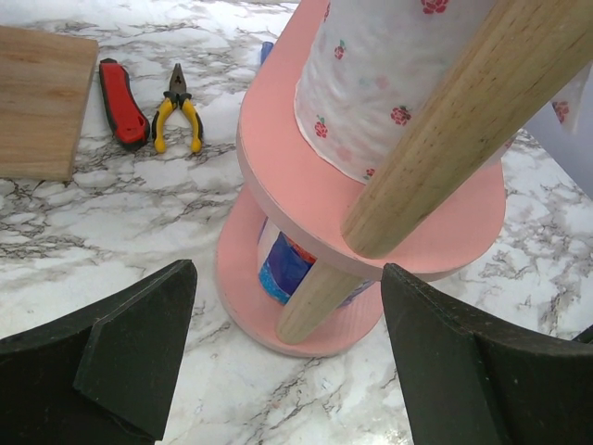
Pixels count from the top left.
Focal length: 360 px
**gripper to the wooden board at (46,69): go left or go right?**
Left

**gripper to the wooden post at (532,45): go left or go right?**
Right

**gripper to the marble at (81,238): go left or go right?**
Left

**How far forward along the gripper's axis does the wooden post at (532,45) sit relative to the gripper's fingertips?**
1.1 centimeters

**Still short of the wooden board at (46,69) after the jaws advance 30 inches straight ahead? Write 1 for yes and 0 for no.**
0

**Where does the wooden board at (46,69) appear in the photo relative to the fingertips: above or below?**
Above

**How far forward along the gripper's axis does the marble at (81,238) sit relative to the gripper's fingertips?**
12.9 centimeters

